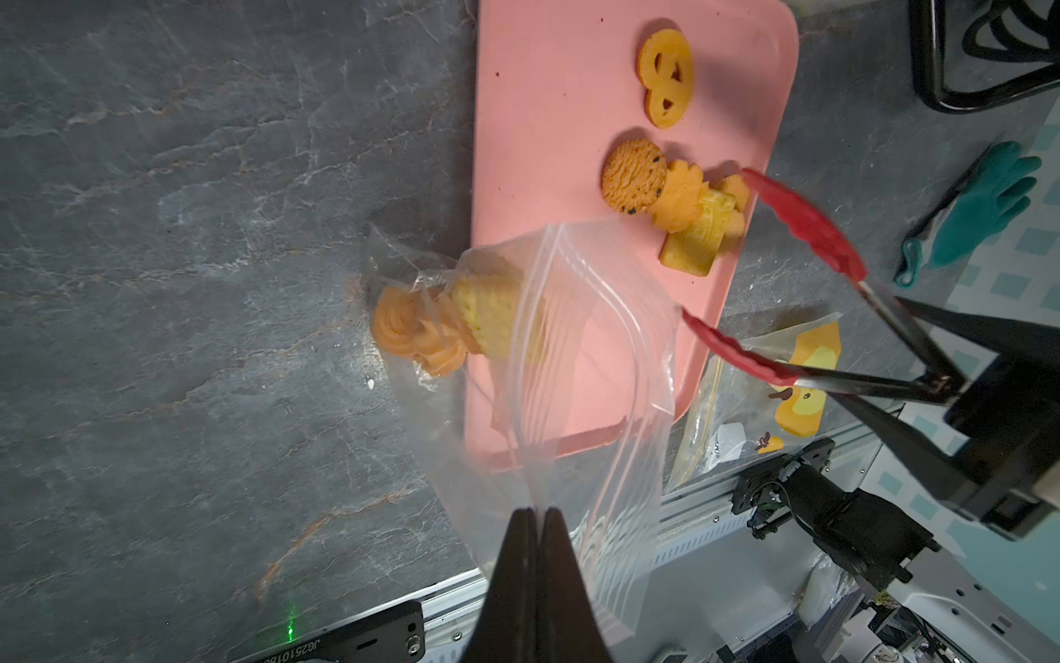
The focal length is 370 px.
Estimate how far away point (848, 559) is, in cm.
43.3
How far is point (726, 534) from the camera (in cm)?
53.5
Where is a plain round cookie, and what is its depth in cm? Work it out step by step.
Position in the image: (635, 167)
Edge pixels: (603, 168), (663, 183)
Size in the image = sqrt((663 - 603)**2 + (183 - 168)**2) = 62 px
Physical size ~ 4.0 cm
Distance = focal length * physical size / size in the image = 370 * 4.0 / 62 = 23.9 cm
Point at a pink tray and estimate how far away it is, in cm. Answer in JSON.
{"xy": [561, 93], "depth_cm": 20.3}
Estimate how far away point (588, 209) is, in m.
0.238
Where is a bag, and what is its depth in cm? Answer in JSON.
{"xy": [745, 422], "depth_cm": 42.3}
